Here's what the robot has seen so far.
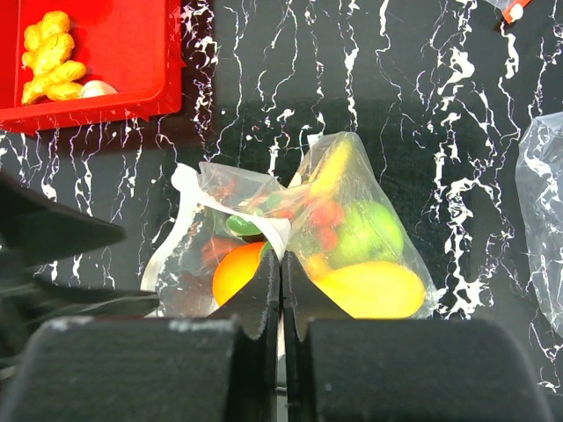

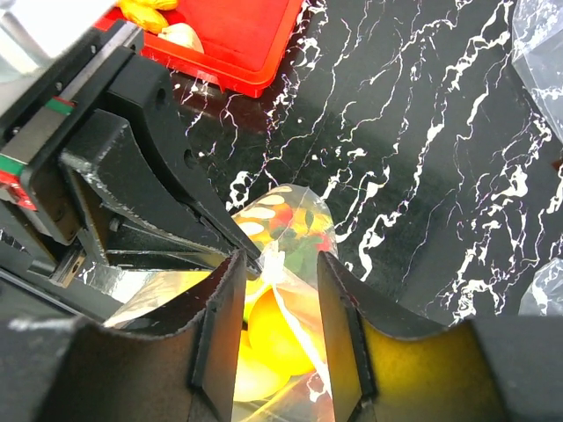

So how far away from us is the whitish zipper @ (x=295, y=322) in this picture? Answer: about 0.173 m
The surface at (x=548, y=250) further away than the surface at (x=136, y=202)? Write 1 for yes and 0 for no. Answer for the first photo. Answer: 0
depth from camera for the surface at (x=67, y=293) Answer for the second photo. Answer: about 0.394 m
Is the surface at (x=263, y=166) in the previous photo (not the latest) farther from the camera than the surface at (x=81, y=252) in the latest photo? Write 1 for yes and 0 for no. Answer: 1
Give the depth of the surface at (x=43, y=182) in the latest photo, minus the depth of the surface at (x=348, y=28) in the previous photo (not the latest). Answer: -0.323 m
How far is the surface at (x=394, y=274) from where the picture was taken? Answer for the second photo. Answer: about 0.412 m
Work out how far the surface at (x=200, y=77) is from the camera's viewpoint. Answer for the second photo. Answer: about 0.409 m
